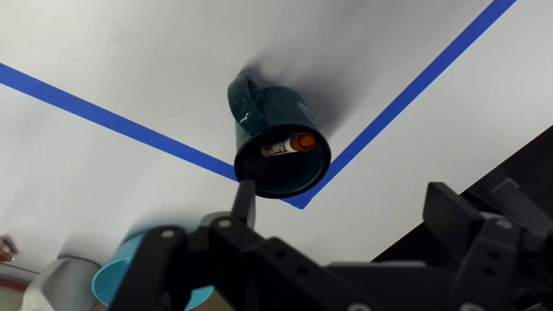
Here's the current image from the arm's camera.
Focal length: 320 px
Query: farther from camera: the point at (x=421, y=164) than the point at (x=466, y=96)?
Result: Yes.
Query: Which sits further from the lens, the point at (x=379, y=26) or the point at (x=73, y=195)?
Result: The point at (x=73, y=195).
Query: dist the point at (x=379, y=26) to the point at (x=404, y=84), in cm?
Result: 8.7 cm.
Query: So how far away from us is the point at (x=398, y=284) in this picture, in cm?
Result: 8.8 cm.
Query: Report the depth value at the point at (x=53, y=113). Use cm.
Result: 36.2 cm.
